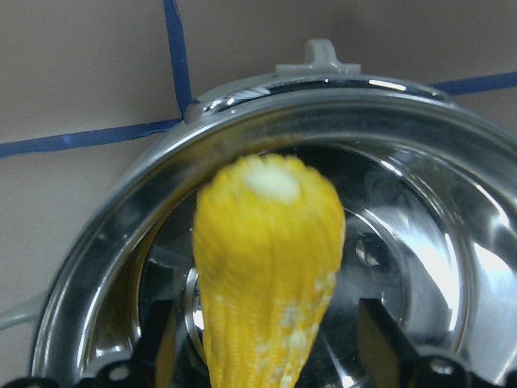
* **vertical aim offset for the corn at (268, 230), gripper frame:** 3.3 centimeters up.
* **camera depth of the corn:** 16.0 centimeters.
